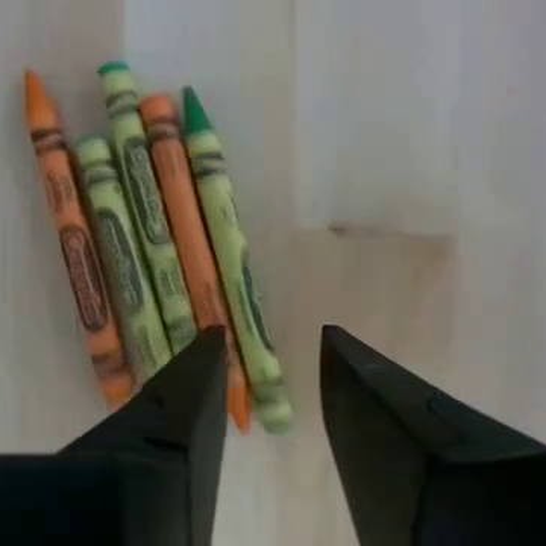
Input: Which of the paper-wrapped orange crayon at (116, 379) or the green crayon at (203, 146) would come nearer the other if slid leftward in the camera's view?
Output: The green crayon
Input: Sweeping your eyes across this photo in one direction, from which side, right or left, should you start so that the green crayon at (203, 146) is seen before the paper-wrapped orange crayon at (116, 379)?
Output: Right
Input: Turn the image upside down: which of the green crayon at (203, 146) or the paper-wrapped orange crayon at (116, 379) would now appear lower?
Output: The green crayon
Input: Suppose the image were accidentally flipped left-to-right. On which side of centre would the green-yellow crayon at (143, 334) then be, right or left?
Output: Right
